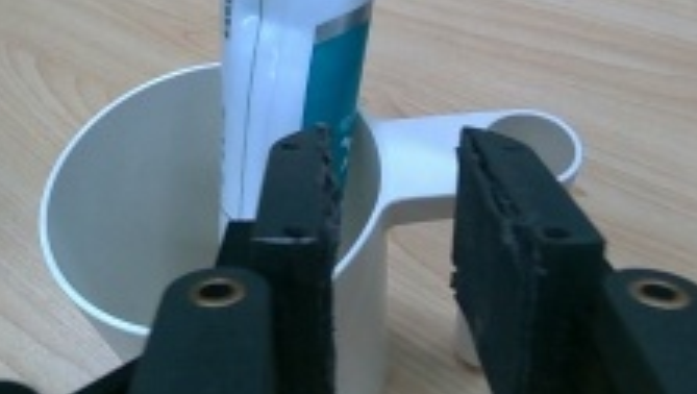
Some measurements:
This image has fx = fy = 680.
Input: Does the spot at pixel x=448, y=298 lie farther from the camera than the spot at pixel x=398, y=179? (Y/N)
Output: Y
Input: I want to know how far the white cup at pixel x=145, y=220 is from the camera. Give it in cm.
Output: 18.4
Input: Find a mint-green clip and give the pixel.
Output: mint-green clip not found
